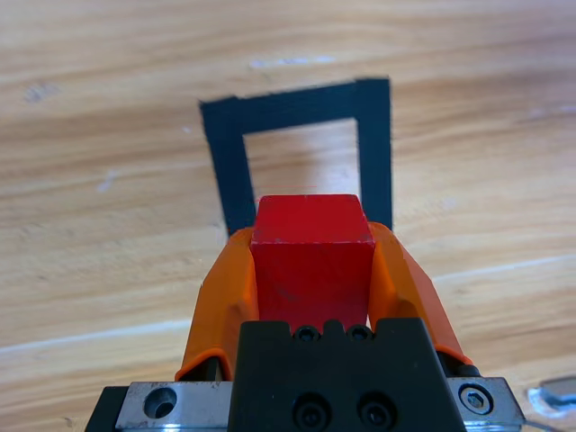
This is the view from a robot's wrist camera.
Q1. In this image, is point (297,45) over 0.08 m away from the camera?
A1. Yes.

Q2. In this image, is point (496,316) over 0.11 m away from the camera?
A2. Yes.

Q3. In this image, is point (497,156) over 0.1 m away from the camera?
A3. Yes.

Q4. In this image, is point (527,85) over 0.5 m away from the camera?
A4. No.

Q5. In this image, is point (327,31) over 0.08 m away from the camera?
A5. Yes.

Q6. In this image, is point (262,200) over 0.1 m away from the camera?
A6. Yes.

